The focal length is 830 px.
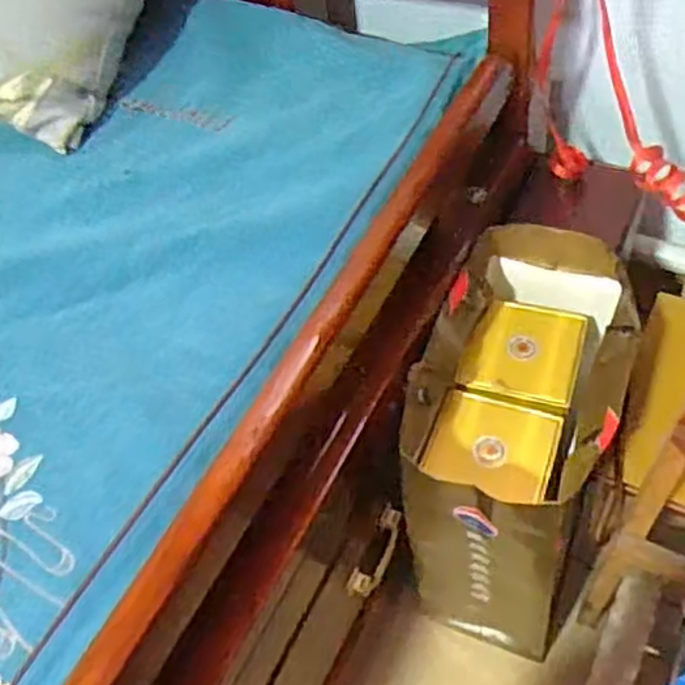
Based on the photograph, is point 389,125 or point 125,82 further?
point 125,82

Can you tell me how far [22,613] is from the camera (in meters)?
0.472

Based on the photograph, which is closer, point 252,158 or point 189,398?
point 189,398

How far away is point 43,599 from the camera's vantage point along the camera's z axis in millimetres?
471

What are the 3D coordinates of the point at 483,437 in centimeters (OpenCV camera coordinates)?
(11.7, 7.8, 69.9)

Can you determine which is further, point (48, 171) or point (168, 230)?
point (48, 171)

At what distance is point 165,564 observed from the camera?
1.510 ft

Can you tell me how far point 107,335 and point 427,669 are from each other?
474mm

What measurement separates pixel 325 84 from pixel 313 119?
48 mm

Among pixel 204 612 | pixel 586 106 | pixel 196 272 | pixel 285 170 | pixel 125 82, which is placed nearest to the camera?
pixel 204 612

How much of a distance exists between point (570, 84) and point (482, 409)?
1.258 feet

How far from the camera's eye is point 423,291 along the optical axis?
66.9 centimetres

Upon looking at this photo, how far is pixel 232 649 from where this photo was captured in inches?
21.20

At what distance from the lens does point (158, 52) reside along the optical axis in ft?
2.617

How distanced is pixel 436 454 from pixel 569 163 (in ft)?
1.110

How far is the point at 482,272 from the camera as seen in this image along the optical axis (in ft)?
2.434

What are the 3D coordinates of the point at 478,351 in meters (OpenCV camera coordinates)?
(0.120, 0.007, 0.739)

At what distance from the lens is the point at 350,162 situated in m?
0.675

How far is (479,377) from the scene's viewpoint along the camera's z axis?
0.726 m

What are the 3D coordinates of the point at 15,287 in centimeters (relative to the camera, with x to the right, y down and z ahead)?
(-24.6, -4.2, 61.9)

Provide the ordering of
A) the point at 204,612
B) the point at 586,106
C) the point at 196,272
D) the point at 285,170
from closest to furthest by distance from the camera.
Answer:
the point at 204,612 < the point at 196,272 < the point at 285,170 < the point at 586,106

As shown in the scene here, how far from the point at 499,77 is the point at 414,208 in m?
0.180

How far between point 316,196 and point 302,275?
84 mm
